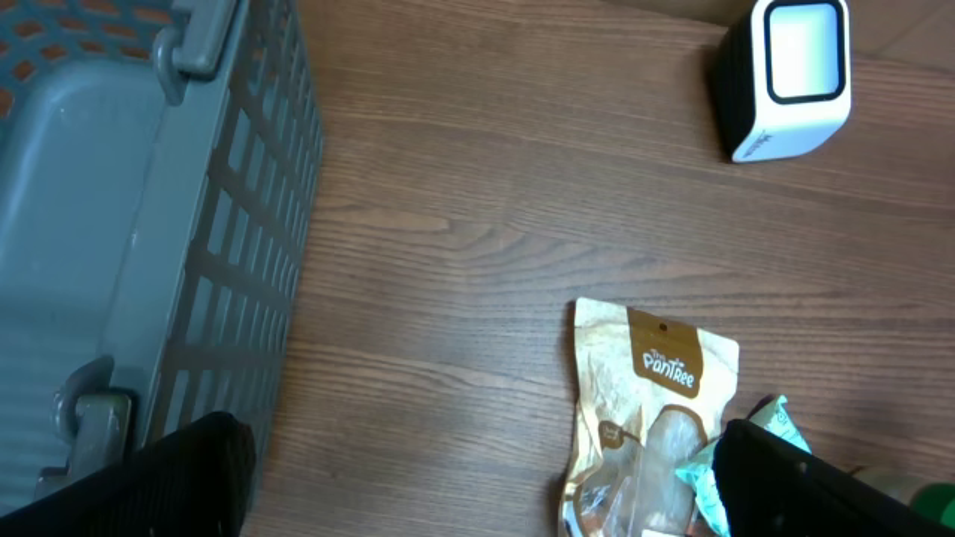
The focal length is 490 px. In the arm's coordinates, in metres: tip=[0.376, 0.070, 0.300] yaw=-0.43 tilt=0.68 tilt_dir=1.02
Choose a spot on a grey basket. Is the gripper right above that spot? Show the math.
Grey basket: at (194, 133)
Going straight down, the gripper lands at: (439, 394)
Gap right in the picture: about -0.084 m
Gap up in the picture: about 0.085 m
Picture right, in the arm's axes = (cos(yaw), sin(yaw)) = (cos(-0.43), sin(-0.43)) = (0.909, -0.417)
Picture up, in the arm's axes = (-sin(yaw), cos(yaw)) = (0.417, 0.909)
Move = gap right * picture right + gap up * picture up = -0.084 * (0.909, -0.417) + 0.085 * (0.417, 0.909) = (-0.041, 0.112) m
Target = tip + move = (0.376, 0.070) + (-0.041, 0.112) = (0.335, 0.182) m
Length of the move = sqrt((-0.041)^2 + 0.112^2) = 0.119 m
Lined up (within 0.02 m)? 0.119 >= 0.02, so no
